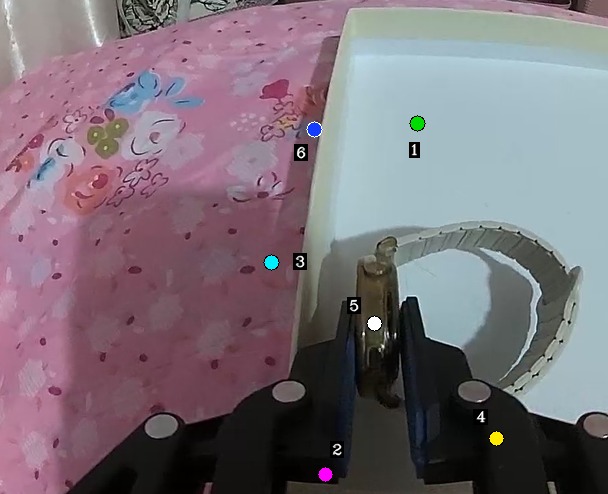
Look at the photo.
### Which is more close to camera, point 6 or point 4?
Point 4.

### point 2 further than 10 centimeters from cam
No.

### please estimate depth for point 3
Roughly 16.4 centimeters.

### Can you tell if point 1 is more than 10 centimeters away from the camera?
Yes.

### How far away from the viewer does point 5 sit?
Roughly 10.0 centimeters.

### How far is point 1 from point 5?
Roughly 12.8 centimeters.

